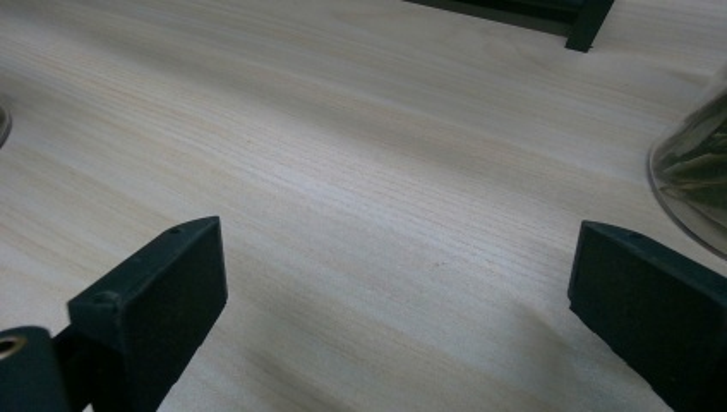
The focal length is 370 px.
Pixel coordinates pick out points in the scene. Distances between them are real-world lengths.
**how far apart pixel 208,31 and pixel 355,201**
13.5 cm

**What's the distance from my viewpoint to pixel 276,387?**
9.6 cm

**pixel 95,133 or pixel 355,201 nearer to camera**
pixel 355,201

